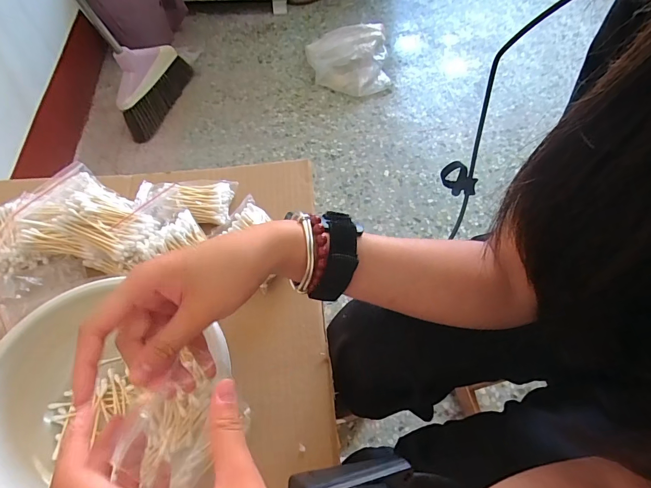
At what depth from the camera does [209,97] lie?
1.262 meters

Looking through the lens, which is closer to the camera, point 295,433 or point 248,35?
point 295,433

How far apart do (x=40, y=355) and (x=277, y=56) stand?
1.341 metres

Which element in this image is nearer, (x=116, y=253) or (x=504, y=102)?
(x=116, y=253)

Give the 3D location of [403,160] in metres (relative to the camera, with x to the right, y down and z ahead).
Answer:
(0.237, -0.254, 1.120)

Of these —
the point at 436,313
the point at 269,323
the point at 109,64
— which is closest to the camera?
the point at 436,313

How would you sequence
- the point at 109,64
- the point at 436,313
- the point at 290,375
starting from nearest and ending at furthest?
1. the point at 436,313
2. the point at 290,375
3. the point at 109,64

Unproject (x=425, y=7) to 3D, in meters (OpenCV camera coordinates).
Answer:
(0.445, -1.051, 1.636)

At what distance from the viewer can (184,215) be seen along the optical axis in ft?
1.275

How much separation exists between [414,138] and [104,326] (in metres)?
1.121

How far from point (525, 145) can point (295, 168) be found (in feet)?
3.322

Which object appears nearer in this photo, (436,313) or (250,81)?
(436,313)

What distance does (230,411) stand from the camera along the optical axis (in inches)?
7.79

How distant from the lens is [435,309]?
0.963 feet

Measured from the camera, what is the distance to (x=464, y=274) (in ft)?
0.943

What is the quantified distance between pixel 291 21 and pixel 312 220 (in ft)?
5.023

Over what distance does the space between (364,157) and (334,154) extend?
0.093 metres

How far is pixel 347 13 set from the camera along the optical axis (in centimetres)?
160.2

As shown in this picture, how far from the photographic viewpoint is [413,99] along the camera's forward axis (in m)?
1.275

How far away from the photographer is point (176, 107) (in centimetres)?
119.7

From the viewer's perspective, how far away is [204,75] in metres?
1.296

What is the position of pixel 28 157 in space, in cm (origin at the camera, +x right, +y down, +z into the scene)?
(-86.0, -25.0, 106.9)

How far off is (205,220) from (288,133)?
2.674 ft
